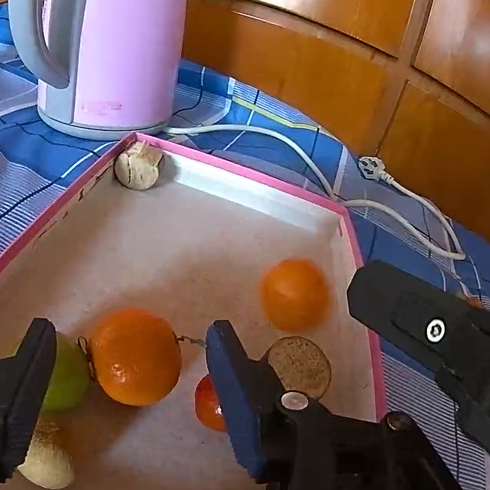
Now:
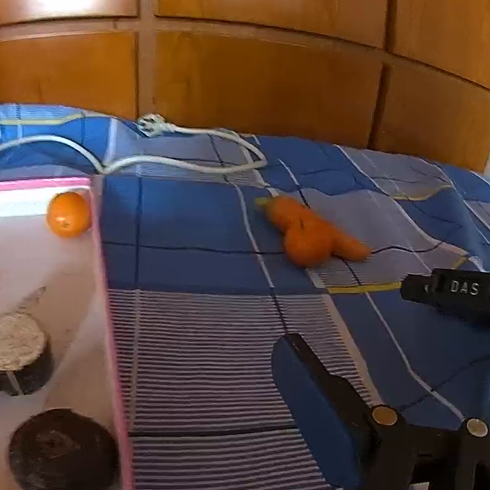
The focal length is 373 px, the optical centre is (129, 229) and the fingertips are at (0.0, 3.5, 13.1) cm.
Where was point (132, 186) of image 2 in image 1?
[369, 232]
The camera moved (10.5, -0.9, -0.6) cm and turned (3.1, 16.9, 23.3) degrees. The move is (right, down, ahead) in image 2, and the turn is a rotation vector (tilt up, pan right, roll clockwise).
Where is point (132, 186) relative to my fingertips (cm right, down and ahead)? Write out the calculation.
Match in image 1: (369, 232)
Lens distortion: too large to triangulate
Depth ~ 33.4 cm
Right of the camera = (x - centre x) * depth / focal length = (132 - 129) * 33.4 / 373 = 0.3 cm
Down from the camera = (y - centre y) * depth / focal length = (186 - 229) * 33.4 / 373 = -3.9 cm
Offset = (right, down, depth) - fingertips = (0.3, -3.9, 33.4) - (0.0, 3.5, 13.1) = (0.3, -7.4, 20.3) cm
Between the fingers? no
